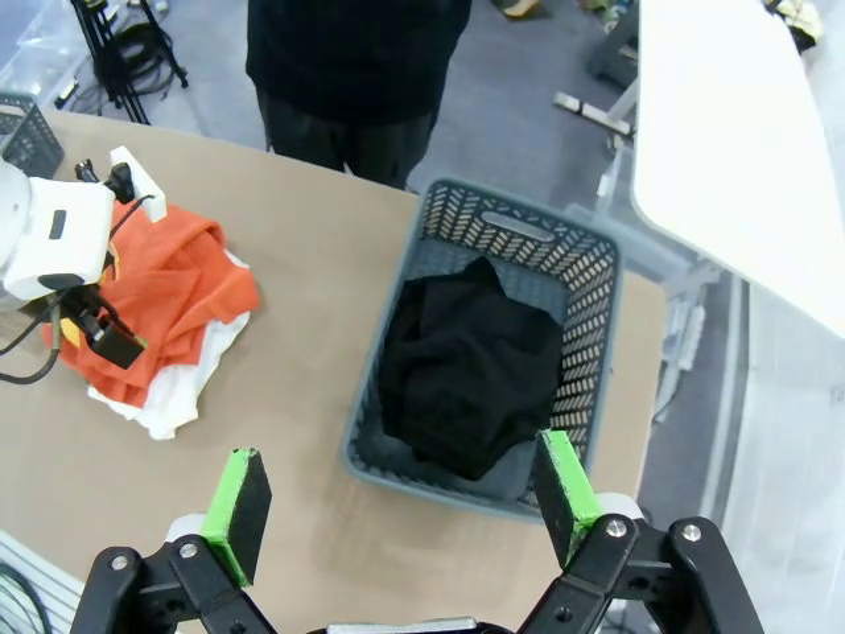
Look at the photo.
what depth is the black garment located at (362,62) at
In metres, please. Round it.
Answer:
0.59m
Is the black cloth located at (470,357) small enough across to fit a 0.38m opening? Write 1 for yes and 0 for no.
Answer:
1
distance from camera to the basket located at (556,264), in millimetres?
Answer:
557mm
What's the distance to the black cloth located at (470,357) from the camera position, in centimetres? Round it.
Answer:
40cm
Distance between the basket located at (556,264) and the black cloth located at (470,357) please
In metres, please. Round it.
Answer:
0.22m
